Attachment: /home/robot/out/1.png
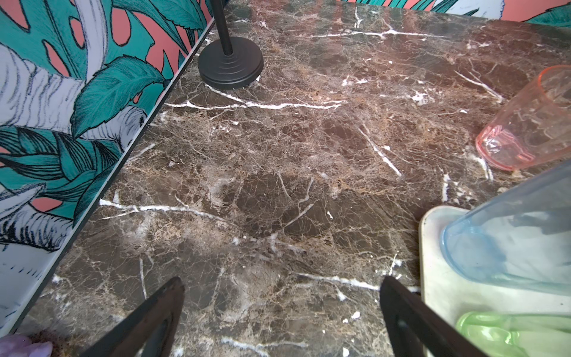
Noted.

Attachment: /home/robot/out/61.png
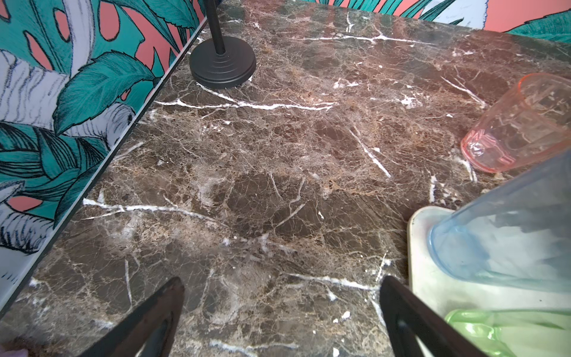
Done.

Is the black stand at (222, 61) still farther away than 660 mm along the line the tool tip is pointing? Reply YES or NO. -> NO.
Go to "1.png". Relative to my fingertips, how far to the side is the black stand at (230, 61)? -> Left by 78 mm.
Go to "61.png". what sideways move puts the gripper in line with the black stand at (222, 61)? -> Left by 91 mm.
